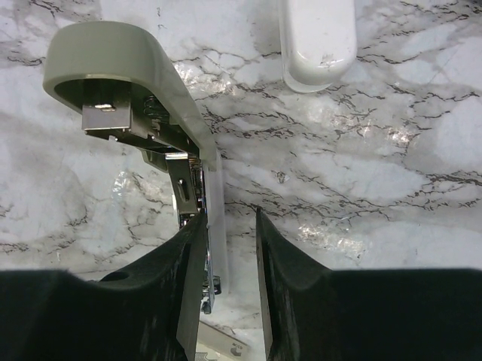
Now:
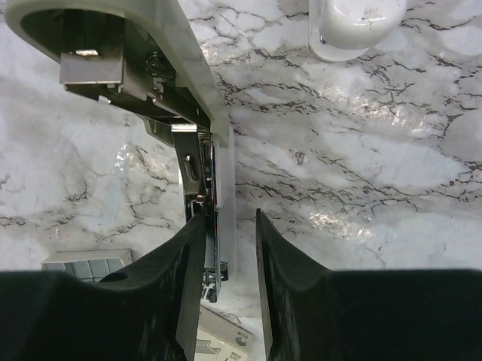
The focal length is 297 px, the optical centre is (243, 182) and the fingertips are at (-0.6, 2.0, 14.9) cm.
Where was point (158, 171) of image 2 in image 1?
[153, 194]
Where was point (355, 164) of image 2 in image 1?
[330, 180]
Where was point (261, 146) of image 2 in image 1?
[246, 168]
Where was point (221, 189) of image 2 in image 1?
[211, 209]
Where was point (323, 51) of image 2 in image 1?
[295, 85]
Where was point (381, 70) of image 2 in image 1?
[347, 98]
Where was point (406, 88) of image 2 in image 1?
[369, 113]
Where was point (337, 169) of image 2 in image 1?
[314, 186]
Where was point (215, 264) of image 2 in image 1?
[208, 279]
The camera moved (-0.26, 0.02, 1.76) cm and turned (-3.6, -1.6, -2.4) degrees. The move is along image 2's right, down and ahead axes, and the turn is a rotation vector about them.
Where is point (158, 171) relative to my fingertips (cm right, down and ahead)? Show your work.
Match in image 1: (153, 194)
Lens distortion: small
Corrected for the turn = (153, 194) rotated by (3.6, 1.6, 2.4) degrees = (162, 172)
Shift in x = 162 - 158 = 4 px, too small to triangulate
Depth by eye ≈ 17.4 cm
Right of the camera = (x - centre x) · depth / focal length = (158 - 243) · 17.4 / 297 = -5.0 cm
Down from the camera = (y - centre y) · depth / focal length = (171 - 182) · 17.4 / 297 = -0.6 cm
Offset = (right, down, depth) - fingertips = (-5.0, -0.6, 17.4) - (-0.6, 2.0, 14.9) = (-4.4, -2.6, 2.5) cm
Between the fingers? no
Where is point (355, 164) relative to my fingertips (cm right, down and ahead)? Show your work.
Match in image 1: (330, 180)
Lens distortion: small
Corrected for the turn = (330, 180) rotated by (3.6, 1.6, 2.4) degrees = (340, 165)
Shift in x = 340 - 355 = -15 px
Pixels from centre = 340 - 243 = 97 px
Depth = (focal length · move right - pixels from centre · move ahead) / shift = (297 · (-0.26) - 97 · 1.76) / (-15) = (-77.22 - 170.72) / (-15) = -247.94 / (-15) = 16.5 cm
Right of the camera = (x - centre x) · depth / focal length = (355 - 243) · 16.5 / 297 = 6.2 cm
Down from the camera = (y - centre y) · depth / focal length = (164 - 182) · 16.5 / 297 = -1.0 cm
Offset = (right, down, depth) - fingertips = (6.2, -1.0, 16.5) - (-0.6, 2.0, 14.9) = (6.8, -3.0, 1.6) cm
Between the fingers? no
